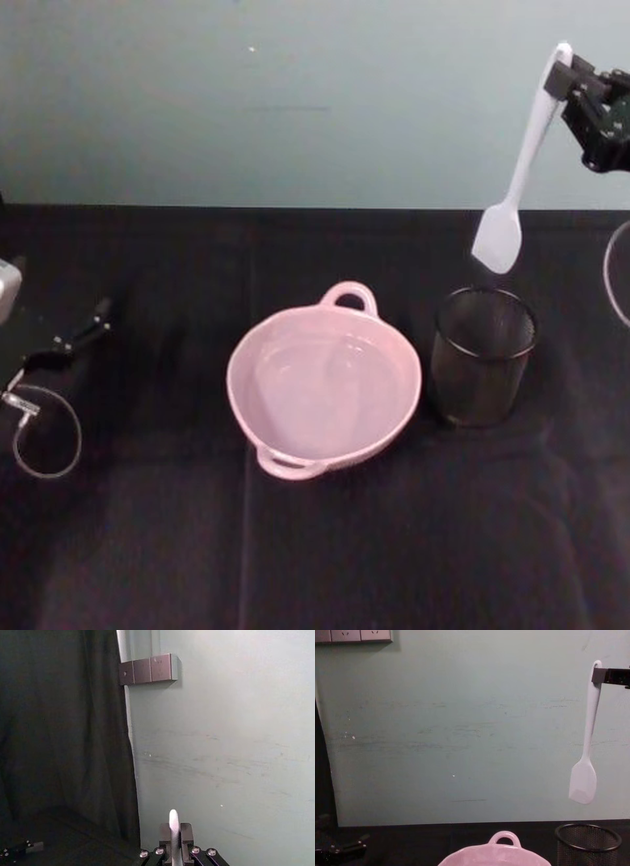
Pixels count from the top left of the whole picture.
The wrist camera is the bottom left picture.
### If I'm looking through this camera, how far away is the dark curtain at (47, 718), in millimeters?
Around 872 mm

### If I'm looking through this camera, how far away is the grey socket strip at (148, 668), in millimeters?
Around 840 mm

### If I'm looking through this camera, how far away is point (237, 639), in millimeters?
Around 660 mm

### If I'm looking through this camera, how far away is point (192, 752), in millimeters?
Around 846 mm

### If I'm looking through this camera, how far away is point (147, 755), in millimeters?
Around 997 mm

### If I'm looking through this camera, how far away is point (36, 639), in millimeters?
Around 788 mm

